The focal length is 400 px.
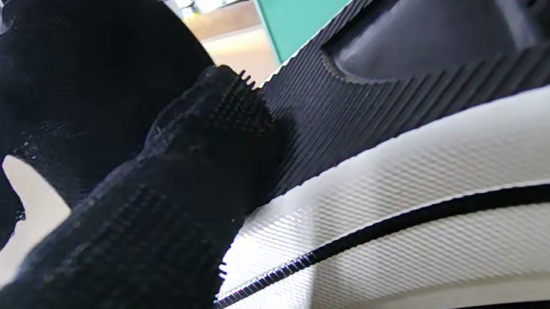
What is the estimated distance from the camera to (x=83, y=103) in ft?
0.551

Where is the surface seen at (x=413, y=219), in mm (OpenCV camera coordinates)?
(24, 11, 67)

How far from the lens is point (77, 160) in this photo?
0.167 m

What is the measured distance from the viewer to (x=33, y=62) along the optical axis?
163 mm

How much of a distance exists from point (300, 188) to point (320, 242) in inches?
0.46

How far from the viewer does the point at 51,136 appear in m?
0.164

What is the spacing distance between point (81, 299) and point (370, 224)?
0.155 feet

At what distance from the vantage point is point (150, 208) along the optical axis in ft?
0.219

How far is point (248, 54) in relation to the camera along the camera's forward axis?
827mm

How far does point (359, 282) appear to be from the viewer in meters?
0.074

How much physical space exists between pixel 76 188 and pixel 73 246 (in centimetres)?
11.9

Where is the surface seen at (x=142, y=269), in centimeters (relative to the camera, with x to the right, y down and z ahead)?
(-2.0, 1.7, 6.1)

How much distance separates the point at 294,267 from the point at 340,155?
0.091 feet

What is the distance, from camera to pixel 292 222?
0.082 m

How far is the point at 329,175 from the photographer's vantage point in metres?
0.075

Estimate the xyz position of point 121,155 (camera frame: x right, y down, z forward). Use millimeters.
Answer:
(-60, 2, 171)
